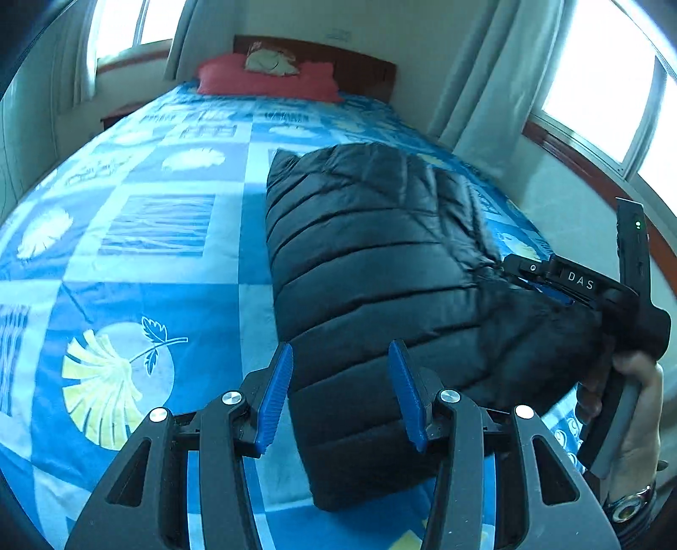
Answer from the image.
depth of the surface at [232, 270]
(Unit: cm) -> ~27.3 centimetres.
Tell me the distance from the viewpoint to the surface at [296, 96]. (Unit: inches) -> ~42.4 inches.
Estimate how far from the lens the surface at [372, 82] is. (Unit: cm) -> ~143.3 centimetres.
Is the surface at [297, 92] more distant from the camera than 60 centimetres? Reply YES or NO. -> YES.
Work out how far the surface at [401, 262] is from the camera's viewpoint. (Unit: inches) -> ~7.3 inches.
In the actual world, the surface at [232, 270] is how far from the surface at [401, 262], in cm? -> ~18.8 centimetres.
